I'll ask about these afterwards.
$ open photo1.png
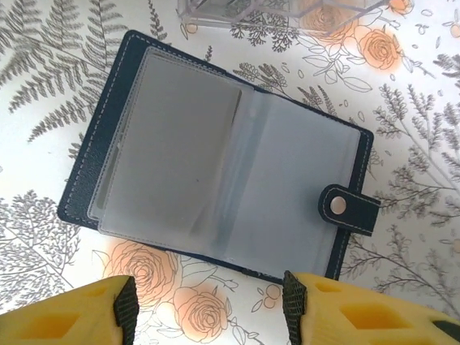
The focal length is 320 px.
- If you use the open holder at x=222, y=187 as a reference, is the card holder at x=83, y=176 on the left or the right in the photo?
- Left.
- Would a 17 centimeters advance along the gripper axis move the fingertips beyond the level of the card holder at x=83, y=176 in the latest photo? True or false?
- True.
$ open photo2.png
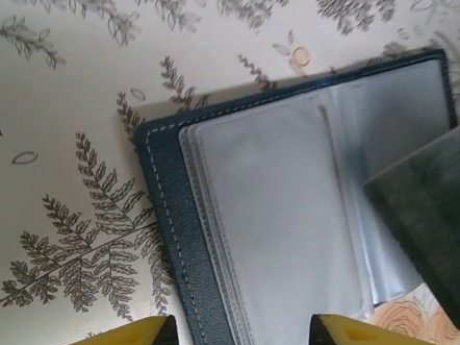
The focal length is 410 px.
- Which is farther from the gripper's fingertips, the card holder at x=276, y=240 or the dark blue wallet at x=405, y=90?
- The dark blue wallet.
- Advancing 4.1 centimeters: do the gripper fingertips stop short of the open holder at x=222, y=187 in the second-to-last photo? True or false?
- True.
